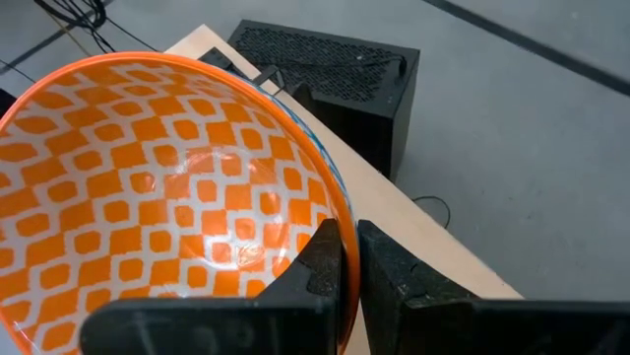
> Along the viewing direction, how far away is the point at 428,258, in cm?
It's about 24.1 cm away.
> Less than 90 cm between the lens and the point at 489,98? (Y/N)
N
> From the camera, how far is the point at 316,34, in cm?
The depth is 97.5 cm.
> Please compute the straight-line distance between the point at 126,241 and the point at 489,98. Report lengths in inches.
63.5 in
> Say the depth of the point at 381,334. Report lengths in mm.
The point at 381,334 sits about 81 mm away.
